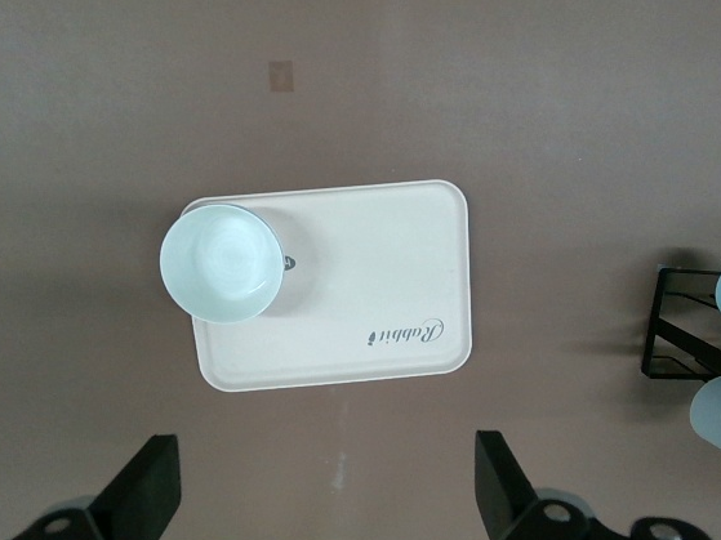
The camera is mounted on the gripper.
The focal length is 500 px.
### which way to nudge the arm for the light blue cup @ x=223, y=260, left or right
left

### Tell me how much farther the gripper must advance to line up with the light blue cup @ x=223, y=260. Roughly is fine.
37cm

